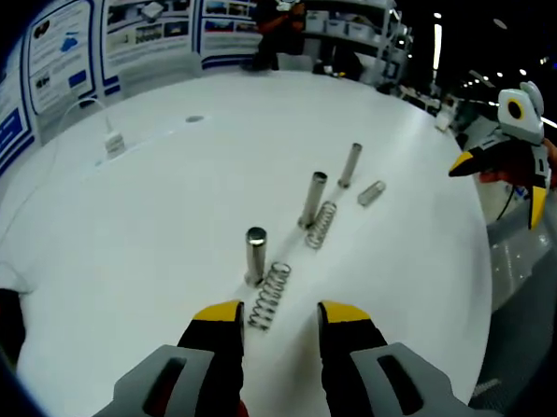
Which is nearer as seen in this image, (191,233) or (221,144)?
(191,233)

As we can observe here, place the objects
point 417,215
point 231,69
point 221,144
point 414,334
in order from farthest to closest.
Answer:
point 231,69 > point 221,144 > point 417,215 > point 414,334

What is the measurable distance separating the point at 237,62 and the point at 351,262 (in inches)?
101.13

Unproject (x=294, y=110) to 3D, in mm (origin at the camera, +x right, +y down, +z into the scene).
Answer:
(39, -233, 430)

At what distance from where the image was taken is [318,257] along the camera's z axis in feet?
0.533

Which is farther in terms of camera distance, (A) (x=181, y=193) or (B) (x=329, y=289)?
(A) (x=181, y=193)

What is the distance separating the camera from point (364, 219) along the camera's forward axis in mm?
200

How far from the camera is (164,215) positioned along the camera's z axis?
0.175m

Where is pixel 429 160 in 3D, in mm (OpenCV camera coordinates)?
(353, -112, 356)

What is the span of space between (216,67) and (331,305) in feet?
8.006

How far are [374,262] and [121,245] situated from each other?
9.33 inches

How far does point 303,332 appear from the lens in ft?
0.382

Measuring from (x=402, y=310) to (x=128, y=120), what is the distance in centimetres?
62.2

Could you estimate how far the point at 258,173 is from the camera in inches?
9.28

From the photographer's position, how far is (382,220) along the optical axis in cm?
20.1

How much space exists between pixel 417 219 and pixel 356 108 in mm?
484

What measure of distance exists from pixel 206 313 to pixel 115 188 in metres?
0.218

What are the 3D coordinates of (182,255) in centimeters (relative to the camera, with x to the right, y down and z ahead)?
(-8.0, 3.9, 14.9)

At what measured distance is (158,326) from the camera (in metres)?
0.103

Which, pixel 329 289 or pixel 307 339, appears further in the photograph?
pixel 329 289

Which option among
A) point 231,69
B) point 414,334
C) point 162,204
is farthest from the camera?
point 231,69

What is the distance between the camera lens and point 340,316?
0.086 m

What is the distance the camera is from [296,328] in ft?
0.389
